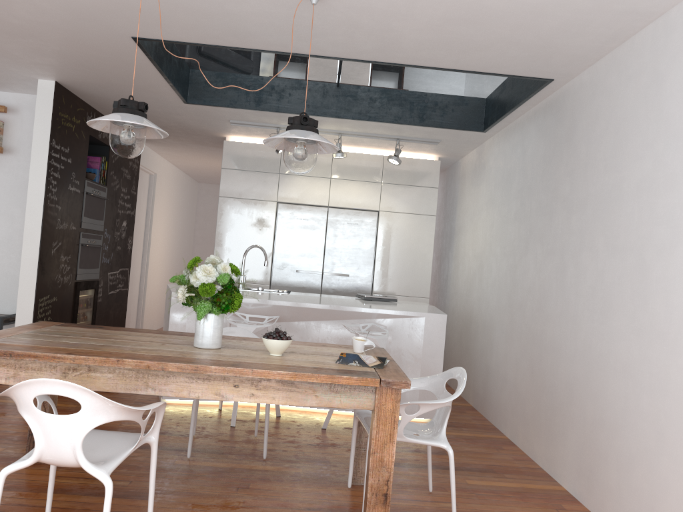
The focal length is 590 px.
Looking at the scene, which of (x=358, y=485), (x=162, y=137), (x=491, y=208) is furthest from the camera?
(x=491, y=208)

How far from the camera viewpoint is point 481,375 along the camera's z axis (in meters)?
5.24

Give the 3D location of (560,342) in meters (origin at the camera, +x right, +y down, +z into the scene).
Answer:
(1.36, 0.53, 3.66)

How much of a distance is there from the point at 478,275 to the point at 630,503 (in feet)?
9.85

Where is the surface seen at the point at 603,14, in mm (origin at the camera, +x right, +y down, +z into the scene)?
(1274, -1177, 2879)

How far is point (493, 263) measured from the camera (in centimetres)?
517

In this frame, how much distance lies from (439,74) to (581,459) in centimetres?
309

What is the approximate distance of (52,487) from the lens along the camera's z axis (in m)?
2.48

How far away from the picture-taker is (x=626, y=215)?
301 centimetres

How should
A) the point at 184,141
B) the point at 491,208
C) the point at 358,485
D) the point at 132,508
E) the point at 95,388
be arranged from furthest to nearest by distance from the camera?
the point at 184,141 → the point at 491,208 → the point at 358,485 → the point at 132,508 → the point at 95,388

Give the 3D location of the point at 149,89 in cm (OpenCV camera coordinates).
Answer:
(-159, -138, 490)

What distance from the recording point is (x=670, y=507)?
8.06ft

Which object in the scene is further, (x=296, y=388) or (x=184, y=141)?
(x=184, y=141)

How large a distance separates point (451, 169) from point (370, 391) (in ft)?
16.7

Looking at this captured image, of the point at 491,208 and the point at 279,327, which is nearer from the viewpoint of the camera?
the point at 279,327

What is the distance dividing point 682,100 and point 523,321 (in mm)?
2080

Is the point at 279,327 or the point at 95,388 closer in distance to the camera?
the point at 95,388

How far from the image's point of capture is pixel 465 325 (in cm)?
589

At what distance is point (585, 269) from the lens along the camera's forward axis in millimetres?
3404

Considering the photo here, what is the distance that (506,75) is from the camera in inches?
151

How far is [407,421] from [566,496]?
124 cm

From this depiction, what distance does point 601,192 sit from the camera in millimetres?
3291

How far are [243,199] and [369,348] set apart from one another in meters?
3.58
